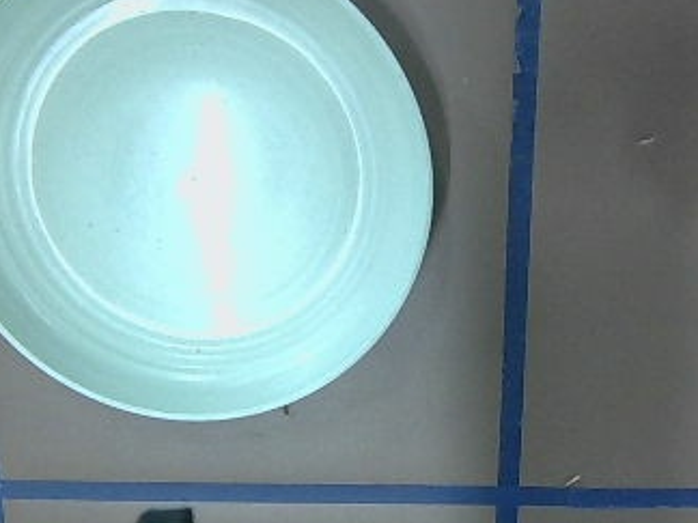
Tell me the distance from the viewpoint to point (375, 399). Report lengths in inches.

17.6 inches

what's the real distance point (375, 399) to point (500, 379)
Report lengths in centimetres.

5.6 centimetres

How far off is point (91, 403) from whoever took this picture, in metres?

0.459 metres

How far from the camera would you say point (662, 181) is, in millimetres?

410 millimetres

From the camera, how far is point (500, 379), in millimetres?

440 millimetres

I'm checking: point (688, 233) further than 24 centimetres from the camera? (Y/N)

Y

